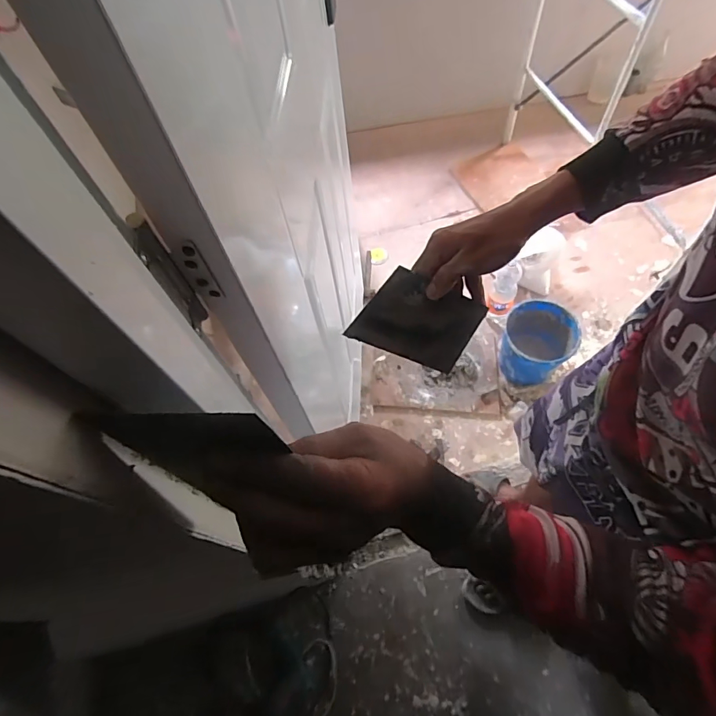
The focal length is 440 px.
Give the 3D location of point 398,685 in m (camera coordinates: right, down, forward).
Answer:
(0.099, 0.808, 1.076)

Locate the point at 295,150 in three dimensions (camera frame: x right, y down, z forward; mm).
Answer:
(-261, -862, 1815)

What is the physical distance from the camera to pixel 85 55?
19.2cm

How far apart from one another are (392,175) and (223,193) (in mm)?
909

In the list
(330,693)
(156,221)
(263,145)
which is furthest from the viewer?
(263,145)

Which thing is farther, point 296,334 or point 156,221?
point 296,334

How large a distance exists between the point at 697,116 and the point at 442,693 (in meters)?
1.24

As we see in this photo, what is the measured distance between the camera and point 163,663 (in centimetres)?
118.3

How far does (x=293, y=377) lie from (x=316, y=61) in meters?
1.04

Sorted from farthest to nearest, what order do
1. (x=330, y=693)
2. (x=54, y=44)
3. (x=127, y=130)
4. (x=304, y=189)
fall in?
(x=304, y=189) → (x=330, y=693) → (x=127, y=130) → (x=54, y=44)

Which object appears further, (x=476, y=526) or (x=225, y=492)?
(x=476, y=526)

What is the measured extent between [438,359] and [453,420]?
1.16 metres

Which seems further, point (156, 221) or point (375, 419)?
point (375, 419)

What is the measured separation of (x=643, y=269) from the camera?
1916mm

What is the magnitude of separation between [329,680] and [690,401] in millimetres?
1170

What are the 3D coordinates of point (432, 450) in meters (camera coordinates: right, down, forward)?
(0.273, 0.341, 1.602)

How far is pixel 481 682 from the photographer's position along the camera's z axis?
3.555 feet

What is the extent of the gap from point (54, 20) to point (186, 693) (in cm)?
143.7

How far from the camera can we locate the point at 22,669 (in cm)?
32.8

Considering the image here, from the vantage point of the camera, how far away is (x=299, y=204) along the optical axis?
1.95 metres

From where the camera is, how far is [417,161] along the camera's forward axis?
7.808 ft

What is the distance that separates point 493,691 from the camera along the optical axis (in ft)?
3.51

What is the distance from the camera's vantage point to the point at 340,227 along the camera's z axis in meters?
2.01
